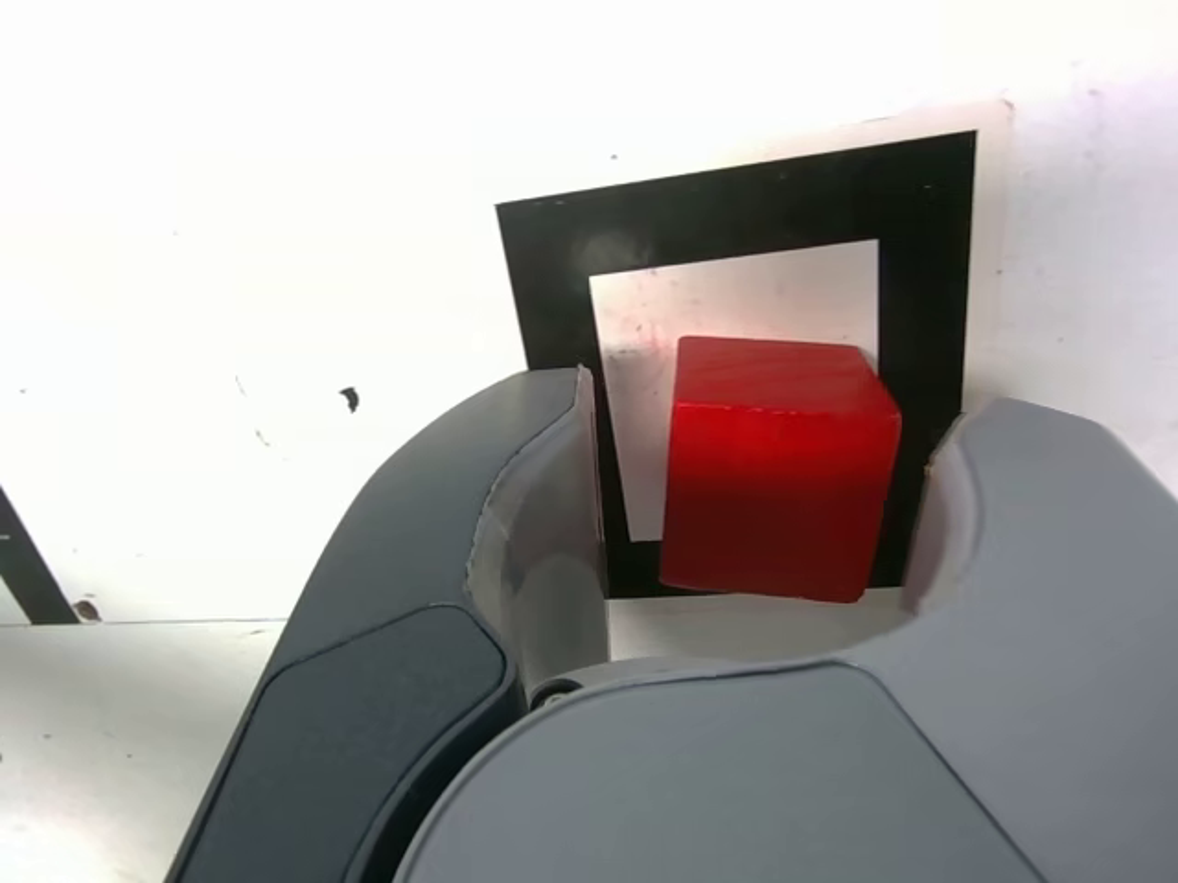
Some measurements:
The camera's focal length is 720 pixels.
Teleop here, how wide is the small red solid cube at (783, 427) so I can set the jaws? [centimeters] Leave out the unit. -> 3.9
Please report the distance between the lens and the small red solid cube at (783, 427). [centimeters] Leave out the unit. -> 12.6
